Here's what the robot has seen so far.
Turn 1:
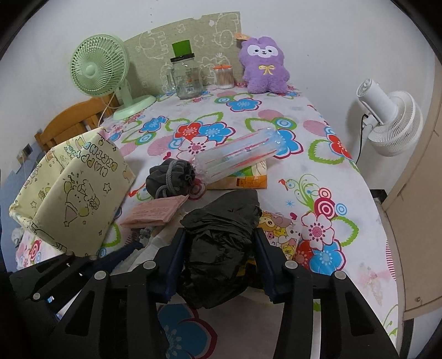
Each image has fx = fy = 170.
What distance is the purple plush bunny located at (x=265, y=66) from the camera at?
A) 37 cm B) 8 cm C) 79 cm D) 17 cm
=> A)
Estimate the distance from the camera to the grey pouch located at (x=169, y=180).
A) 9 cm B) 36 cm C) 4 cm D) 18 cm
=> D)
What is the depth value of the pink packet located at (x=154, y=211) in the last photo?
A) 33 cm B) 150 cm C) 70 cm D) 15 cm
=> D)
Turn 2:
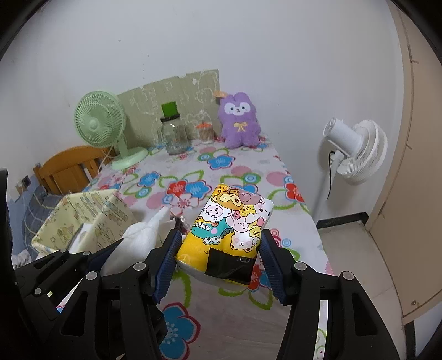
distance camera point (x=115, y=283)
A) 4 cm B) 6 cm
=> B)
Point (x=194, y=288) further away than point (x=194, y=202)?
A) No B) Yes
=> A)
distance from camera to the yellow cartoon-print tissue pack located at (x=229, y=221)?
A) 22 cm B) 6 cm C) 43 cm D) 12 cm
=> D)
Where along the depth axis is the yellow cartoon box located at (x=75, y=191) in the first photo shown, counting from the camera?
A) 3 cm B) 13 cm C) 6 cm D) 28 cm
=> B)
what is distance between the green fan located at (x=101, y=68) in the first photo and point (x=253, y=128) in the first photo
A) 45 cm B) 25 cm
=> A)
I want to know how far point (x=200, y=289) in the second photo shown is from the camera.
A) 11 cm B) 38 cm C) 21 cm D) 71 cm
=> C)
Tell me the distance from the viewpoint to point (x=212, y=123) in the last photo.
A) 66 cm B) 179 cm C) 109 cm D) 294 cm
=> A)
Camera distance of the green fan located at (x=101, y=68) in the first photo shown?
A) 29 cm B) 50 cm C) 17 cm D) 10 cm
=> A)
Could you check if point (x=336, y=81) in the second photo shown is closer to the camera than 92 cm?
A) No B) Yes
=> B)
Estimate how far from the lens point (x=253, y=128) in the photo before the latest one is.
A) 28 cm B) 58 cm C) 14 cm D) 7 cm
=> A)
